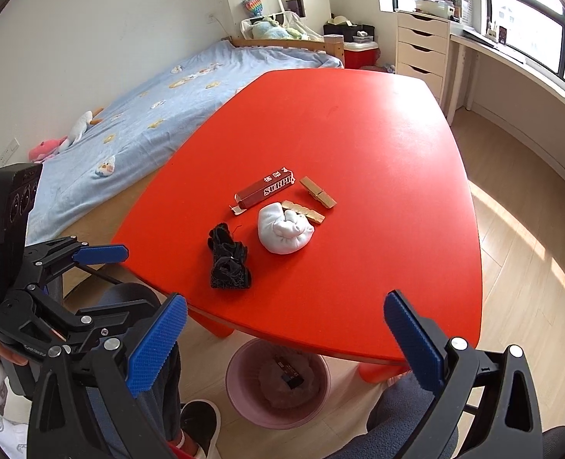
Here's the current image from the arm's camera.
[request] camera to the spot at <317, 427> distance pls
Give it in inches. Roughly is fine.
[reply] Looks like 19 inches.
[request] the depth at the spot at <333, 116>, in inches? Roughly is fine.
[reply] 16 inches.
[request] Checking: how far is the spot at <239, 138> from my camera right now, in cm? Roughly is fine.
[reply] 42 centimeters from the camera.
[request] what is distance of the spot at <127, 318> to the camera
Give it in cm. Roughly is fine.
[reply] Close to 12 centimeters.
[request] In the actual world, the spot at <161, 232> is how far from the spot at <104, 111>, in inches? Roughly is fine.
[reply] I'd say 60 inches.
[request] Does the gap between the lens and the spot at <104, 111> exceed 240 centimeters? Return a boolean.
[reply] False
